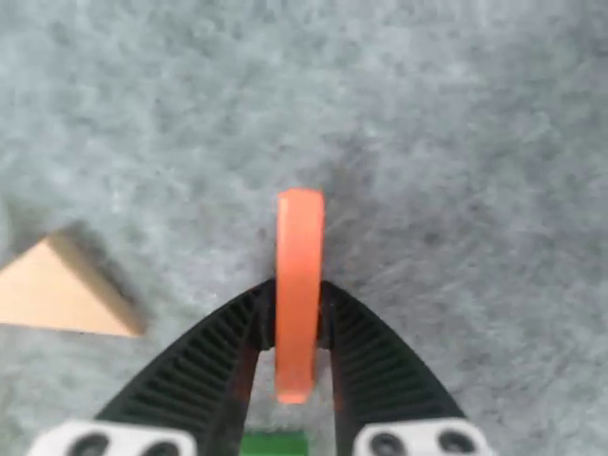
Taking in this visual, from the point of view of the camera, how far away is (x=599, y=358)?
0.131 metres

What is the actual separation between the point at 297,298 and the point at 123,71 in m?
0.067

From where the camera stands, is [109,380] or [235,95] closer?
[235,95]

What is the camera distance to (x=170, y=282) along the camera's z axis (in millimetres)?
118

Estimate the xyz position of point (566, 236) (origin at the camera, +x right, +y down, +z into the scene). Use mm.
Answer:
(72, 4, 117)

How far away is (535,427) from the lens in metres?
0.140

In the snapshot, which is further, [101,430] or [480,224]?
[480,224]

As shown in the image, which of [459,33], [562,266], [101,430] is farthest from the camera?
[562,266]

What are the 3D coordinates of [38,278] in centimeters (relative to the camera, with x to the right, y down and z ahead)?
(-6.4, 1.4, 10.7)

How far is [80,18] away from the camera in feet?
0.311

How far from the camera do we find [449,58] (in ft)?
0.329

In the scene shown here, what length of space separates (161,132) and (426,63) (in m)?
0.064

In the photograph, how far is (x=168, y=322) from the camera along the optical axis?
12.2 cm

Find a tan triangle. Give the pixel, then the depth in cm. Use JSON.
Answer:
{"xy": [59, 290], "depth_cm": 10.8}

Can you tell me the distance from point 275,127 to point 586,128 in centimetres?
7.7

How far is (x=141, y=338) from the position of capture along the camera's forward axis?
12.4cm

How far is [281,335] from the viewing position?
10.8cm

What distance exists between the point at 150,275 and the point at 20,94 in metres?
0.053
